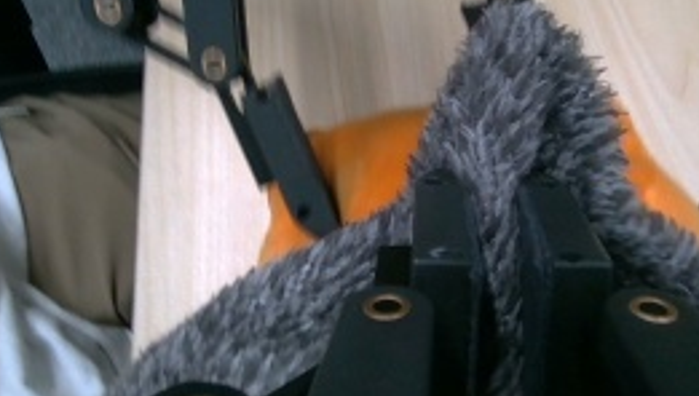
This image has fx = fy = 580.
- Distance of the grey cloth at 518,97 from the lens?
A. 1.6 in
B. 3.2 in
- B
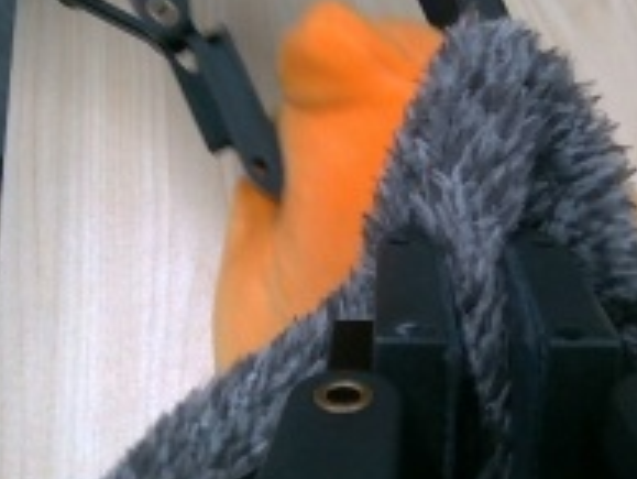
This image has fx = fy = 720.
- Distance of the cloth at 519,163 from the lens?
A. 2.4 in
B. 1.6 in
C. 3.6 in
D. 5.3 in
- C
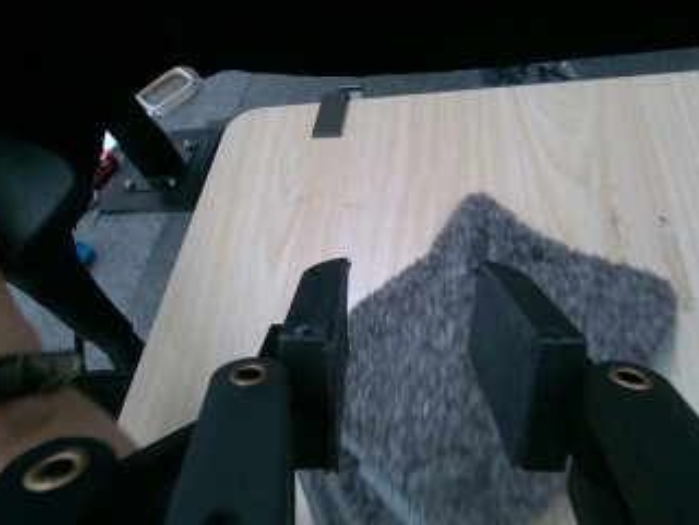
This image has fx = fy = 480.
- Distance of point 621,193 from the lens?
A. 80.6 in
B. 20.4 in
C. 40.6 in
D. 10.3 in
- D
